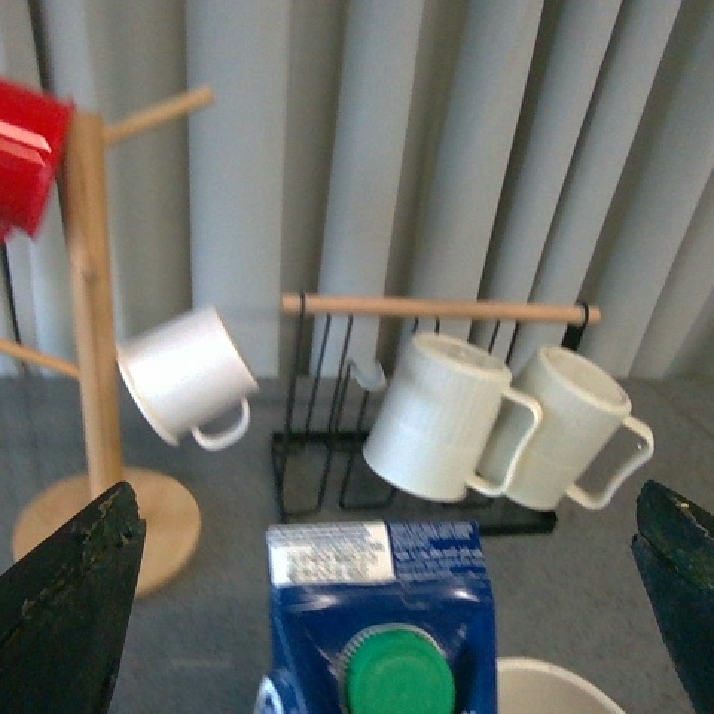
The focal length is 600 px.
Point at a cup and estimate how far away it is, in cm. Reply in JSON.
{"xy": [186, 375], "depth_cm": 36.3}
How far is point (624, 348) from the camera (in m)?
0.727
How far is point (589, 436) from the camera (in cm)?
40.5
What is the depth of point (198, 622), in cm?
38.4
